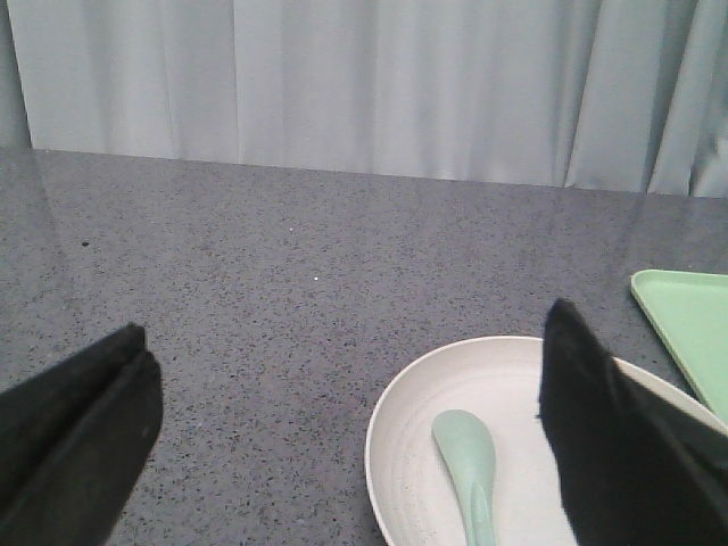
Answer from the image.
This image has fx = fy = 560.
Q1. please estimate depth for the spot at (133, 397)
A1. That's 8.6 centimeters.

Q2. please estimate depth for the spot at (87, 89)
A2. That's 73.6 centimeters.

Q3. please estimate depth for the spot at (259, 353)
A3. That's 42.3 centimeters.

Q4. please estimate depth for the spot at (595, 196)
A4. That's 73.4 centimeters.

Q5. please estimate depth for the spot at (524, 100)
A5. That's 70.9 centimeters.

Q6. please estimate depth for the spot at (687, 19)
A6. That's 65.4 centimeters.

